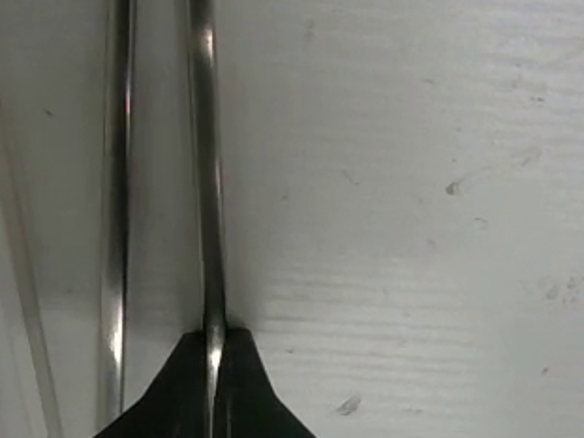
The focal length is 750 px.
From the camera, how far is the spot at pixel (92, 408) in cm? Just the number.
15.9
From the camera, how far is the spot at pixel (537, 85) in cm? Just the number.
11.5
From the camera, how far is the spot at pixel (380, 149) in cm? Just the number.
12.1
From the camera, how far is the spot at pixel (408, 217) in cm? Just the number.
13.0
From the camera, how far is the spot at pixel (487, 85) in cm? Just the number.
11.5
